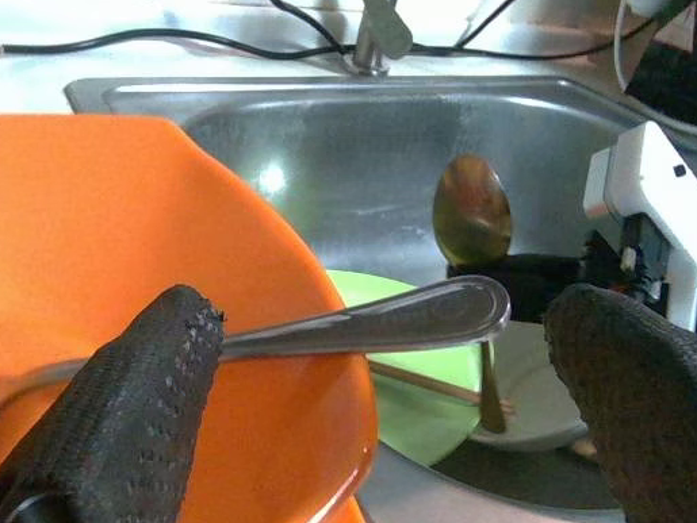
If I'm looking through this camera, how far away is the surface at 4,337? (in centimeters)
Estimated at 18.4 centimeters.

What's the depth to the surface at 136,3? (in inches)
17.1 inches.

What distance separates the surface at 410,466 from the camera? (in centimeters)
Approximately 18.6 centimeters.

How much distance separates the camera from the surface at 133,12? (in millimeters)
Maybe 433 millimeters.

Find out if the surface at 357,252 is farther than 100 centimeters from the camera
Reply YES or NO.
NO

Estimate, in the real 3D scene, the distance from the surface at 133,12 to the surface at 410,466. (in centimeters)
Around 41.1 centimeters, point to point.

